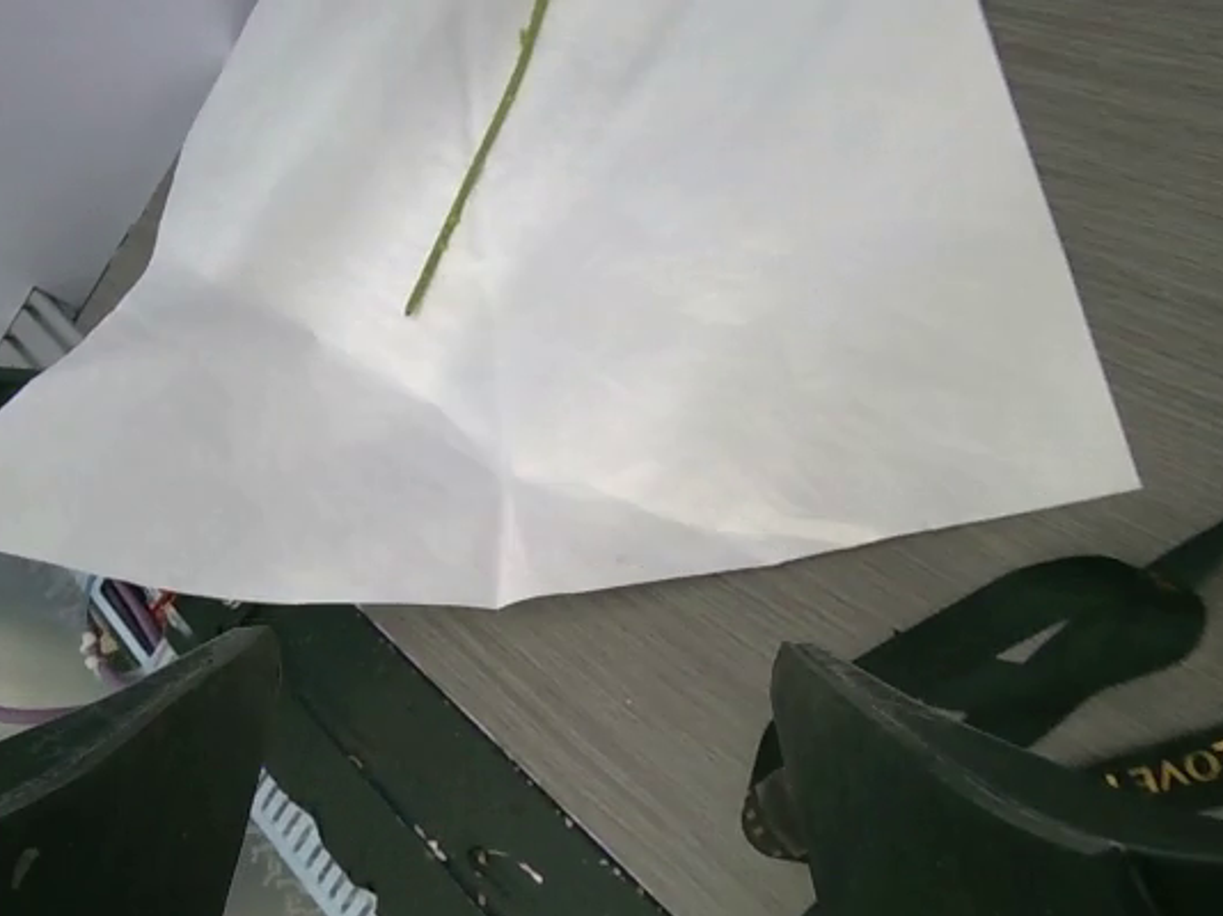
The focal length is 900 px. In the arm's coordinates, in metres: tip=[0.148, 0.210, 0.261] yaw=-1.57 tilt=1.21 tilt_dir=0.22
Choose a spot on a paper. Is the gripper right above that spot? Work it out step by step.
Paper: at (750, 319)
Spot straight below the gripper: (833, 745)
Error right in the picture: about -0.022 m
Error up in the picture: about 0.193 m
Picture right, in the arm's axes = (cos(yaw), sin(yaw)) = (cos(-1.57), sin(-1.57)) = (0.001, -1.000)
Picture up, in the arm's axes = (-sin(yaw), cos(yaw)) = (1.000, 0.001)
Move = error right * picture right + error up * picture up = -0.022 * (0.001, -1.000) + 0.193 * (1.000, 0.001) = (0.193, 0.022) m
Goal = tip + move = (0.148, 0.210) + (0.193, 0.022) = (0.341, 0.232) m
Distance to move = sqrt(0.193^2 + 0.022^2) = 0.194 m
Lined up (within 0.02 m)? 0.194 >= 0.02, so no
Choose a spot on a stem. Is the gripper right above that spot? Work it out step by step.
Stem: at (466, 188)
Spot straight below the gripper: (833, 745)
Error right in the picture: about -0.180 m
Error up in the picture: about 0.319 m
Picture right, in the arm's axes = (cos(yaw), sin(yaw)) = (cos(-1.57), sin(-1.57)) = (0.001, -1.000)
Picture up, in the arm's axes = (-sin(yaw), cos(yaw)) = (1.000, 0.001)
Move = error right * picture right + error up * picture up = -0.180 * (0.001, -1.000) + 0.319 * (1.000, 0.001) = (0.319, 0.180) m
Goal = tip + move = (0.148, 0.210) + (0.319, 0.180) = (0.467, 0.390) m
Distance to move = sqrt(0.319^2 + 0.180^2) = 0.366 m
Lined up (within 0.02 m)? 0.366 >= 0.02, so no
